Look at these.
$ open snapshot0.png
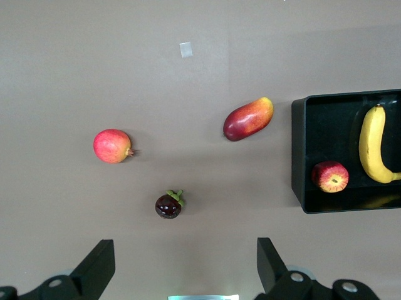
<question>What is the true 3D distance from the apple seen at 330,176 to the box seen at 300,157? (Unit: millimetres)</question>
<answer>87 mm.</answer>
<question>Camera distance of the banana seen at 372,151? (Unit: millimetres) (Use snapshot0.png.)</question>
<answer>530 mm.</answer>
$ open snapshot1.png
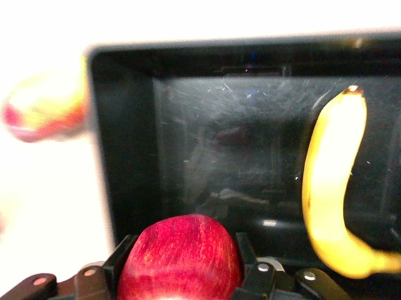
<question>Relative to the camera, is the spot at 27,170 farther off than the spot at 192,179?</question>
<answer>Yes.</answer>
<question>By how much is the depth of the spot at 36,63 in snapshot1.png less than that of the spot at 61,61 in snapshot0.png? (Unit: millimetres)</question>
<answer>266 mm.</answer>
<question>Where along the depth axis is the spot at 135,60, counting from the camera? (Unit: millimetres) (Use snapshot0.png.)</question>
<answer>533 mm.</answer>
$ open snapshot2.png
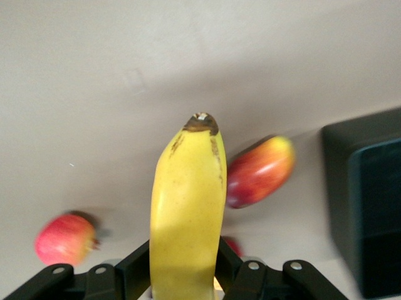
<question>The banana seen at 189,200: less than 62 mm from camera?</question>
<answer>No.</answer>
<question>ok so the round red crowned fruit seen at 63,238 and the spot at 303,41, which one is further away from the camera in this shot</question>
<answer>The round red crowned fruit seen at 63,238.</answer>
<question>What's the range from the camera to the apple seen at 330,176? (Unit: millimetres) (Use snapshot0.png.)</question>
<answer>519 mm.</answer>
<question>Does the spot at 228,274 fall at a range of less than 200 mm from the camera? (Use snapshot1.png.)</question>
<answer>Yes.</answer>
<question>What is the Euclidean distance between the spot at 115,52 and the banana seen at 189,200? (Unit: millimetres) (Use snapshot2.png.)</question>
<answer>267 mm.</answer>
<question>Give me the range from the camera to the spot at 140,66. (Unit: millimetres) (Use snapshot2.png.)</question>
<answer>308 mm.</answer>
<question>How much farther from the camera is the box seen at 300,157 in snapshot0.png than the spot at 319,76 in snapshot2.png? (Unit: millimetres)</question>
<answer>189 mm.</answer>
